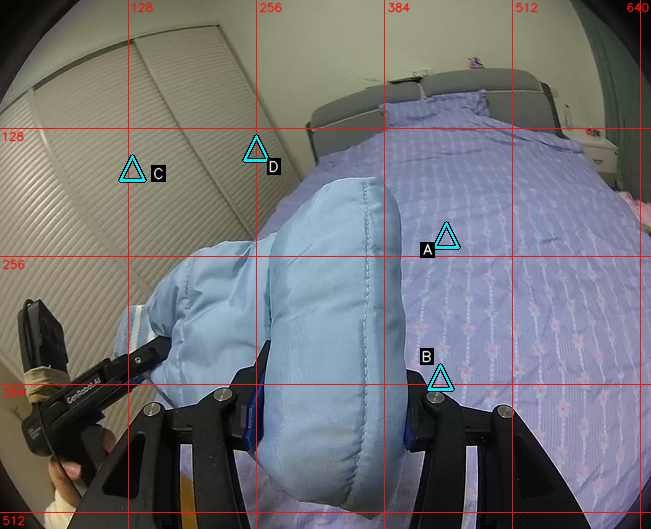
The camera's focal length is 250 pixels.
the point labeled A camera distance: 63.6 centimetres
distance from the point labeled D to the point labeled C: 111.8 centimetres
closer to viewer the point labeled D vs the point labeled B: the point labeled B
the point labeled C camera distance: 101.7 centimetres
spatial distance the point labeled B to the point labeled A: 40.2 centimetres
